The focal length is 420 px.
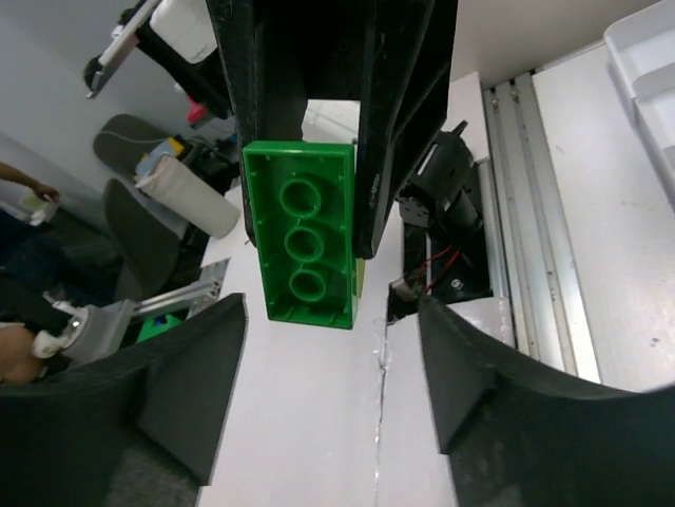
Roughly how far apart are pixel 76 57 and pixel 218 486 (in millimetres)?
2551

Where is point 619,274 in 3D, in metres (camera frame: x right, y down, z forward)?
(0.254, 0.022, 0.381)

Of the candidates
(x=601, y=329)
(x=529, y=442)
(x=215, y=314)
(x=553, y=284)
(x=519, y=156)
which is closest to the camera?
(x=529, y=442)

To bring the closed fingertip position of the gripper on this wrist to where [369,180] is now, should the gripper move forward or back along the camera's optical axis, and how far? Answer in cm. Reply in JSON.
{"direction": "back", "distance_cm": 2.4}

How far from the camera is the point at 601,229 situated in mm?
412

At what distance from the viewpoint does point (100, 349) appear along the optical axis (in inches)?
32.41

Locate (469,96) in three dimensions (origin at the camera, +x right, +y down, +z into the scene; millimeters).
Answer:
(188, -234, 629)

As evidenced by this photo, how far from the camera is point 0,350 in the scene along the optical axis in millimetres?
775

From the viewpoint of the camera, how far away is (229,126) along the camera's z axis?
259.2cm

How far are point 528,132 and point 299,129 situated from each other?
18.22 inches

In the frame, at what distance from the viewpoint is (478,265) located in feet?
1.535

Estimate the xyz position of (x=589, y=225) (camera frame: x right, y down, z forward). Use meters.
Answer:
(0.249, -0.026, 0.423)

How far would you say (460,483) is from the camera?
93 millimetres

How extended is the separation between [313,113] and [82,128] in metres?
2.568

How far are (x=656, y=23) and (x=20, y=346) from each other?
1.142 meters

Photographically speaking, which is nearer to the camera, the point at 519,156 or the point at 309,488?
the point at 309,488

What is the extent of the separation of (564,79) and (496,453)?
0.600 m

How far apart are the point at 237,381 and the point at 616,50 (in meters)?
0.670

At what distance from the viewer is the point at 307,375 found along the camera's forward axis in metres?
0.542

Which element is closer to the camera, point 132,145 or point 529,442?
point 529,442

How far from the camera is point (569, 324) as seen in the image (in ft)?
1.273

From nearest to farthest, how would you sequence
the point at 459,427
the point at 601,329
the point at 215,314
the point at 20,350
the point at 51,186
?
the point at 459,427 < the point at 215,314 < the point at 601,329 < the point at 20,350 < the point at 51,186

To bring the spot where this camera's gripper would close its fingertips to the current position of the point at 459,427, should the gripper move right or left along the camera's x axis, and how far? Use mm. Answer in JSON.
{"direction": "right", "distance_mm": 31}

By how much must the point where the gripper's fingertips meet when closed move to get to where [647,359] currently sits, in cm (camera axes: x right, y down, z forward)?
(25.2, 7.0, 18.6)

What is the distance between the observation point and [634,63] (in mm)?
487

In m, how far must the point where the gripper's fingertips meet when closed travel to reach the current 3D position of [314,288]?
0.010

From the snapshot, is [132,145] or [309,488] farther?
[132,145]
